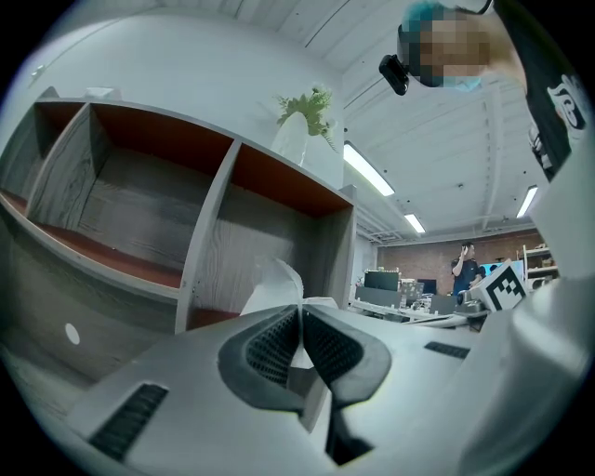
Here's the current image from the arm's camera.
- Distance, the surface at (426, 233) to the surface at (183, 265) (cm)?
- ~531.7 centimeters
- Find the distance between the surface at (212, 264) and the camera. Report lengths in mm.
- 242 millimeters from the camera.
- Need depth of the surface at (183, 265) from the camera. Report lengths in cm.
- It's 21.0 centimeters away.
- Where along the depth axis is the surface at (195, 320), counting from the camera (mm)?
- 175 millimeters or so.
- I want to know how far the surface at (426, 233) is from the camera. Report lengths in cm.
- 347.7 centimeters from the camera.
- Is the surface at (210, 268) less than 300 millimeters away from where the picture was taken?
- Yep.
